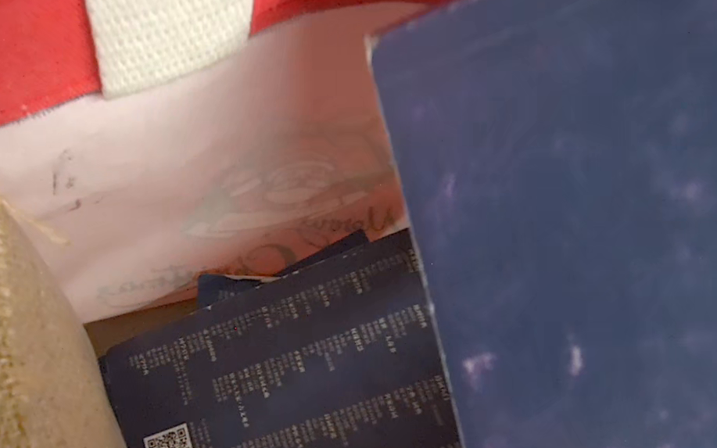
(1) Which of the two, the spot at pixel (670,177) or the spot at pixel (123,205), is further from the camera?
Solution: spot at pixel (123,205)
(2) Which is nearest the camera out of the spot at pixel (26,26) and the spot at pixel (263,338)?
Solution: spot at pixel (26,26)
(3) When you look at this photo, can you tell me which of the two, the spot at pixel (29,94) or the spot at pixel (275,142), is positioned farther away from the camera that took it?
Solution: spot at pixel (275,142)
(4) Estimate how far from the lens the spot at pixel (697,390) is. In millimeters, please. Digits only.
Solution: 108
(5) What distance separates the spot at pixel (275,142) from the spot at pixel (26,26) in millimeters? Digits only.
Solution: 109
